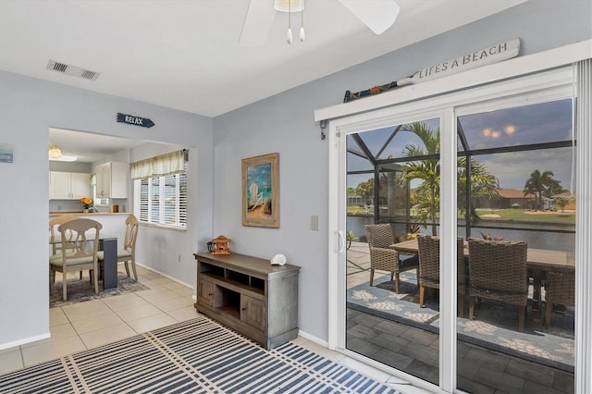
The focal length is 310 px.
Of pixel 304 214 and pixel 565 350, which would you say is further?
pixel 304 214

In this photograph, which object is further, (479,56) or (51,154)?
(51,154)

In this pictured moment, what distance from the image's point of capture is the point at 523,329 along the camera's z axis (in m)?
1.99

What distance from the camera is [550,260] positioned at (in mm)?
1877

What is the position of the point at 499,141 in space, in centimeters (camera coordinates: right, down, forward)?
(135, -36, 205)

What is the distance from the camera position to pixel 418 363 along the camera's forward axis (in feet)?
7.87

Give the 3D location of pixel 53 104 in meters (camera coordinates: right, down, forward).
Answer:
(-2.47, -0.94, 3.16)

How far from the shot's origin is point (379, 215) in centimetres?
266

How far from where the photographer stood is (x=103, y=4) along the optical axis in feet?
6.31

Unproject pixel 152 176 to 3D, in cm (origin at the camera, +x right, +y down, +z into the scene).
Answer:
(-272, -39, 589)

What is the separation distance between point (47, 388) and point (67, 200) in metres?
8.44

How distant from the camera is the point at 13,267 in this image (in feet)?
9.67

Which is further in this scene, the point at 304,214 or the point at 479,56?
the point at 304,214

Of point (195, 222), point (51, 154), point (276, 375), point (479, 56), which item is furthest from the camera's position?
point (51, 154)

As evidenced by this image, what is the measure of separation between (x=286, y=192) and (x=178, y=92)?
5.43 ft

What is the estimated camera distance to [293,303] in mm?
3145

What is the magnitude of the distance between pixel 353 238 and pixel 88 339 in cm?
281

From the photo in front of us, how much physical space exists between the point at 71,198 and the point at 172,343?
7.79 meters

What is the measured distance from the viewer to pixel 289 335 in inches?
121

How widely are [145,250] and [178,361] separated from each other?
424 cm

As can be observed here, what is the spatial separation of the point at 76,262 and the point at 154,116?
253 centimetres

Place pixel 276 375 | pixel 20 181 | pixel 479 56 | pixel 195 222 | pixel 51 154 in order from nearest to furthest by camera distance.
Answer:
pixel 479 56
pixel 276 375
pixel 20 181
pixel 195 222
pixel 51 154

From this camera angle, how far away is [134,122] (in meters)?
3.69
